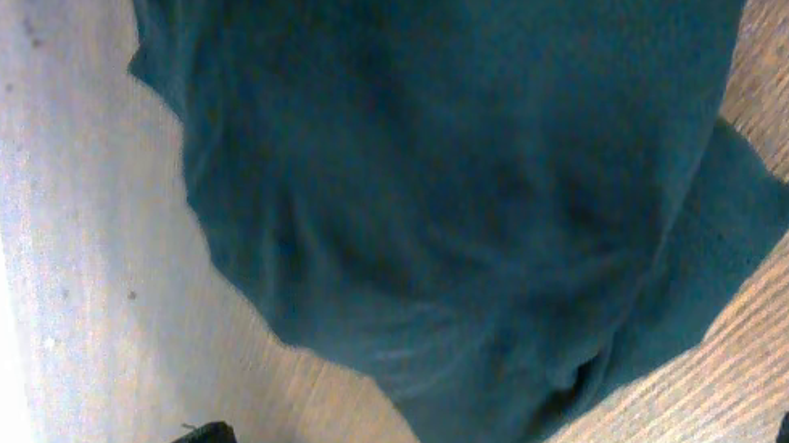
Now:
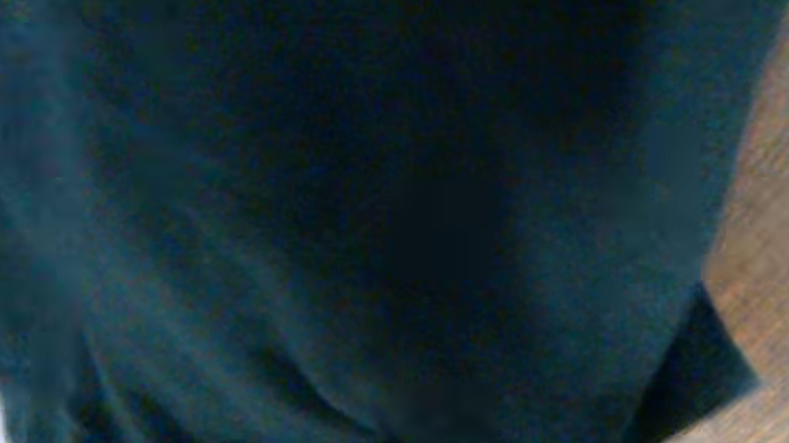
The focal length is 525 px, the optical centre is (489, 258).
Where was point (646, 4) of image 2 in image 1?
out of view
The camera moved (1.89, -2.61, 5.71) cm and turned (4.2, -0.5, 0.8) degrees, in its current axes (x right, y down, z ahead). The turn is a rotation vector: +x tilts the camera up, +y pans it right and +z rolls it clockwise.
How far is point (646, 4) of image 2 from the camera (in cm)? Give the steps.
In image 1: out of view, so can't triangulate
Estimated depth ≈ 6.0 cm
